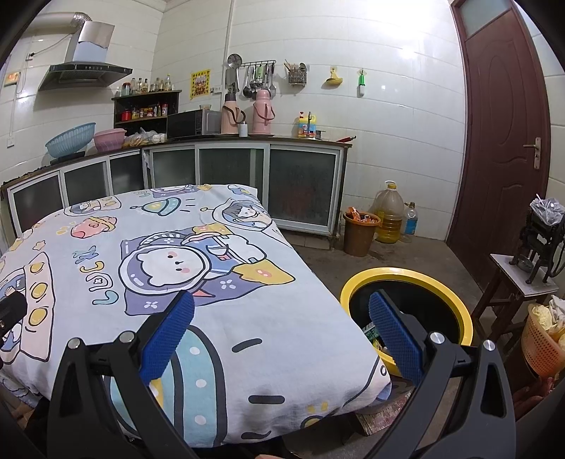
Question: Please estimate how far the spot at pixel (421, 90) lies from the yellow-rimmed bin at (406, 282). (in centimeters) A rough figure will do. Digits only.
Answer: 186

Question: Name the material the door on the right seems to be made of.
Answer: Dark brown wood

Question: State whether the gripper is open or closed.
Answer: The gripper is open.

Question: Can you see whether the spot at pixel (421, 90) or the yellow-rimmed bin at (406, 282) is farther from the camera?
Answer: spot at pixel (421, 90)

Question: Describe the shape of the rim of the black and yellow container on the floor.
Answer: Round

